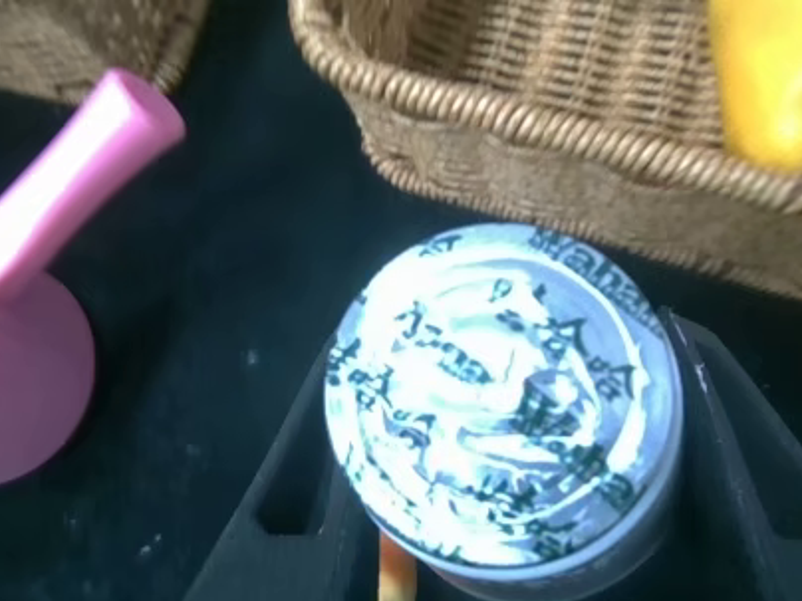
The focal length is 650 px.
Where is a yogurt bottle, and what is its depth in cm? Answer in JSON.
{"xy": [505, 395], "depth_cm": 8.3}
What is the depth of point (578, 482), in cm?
8.1
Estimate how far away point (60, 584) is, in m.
0.221
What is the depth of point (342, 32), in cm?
16.4
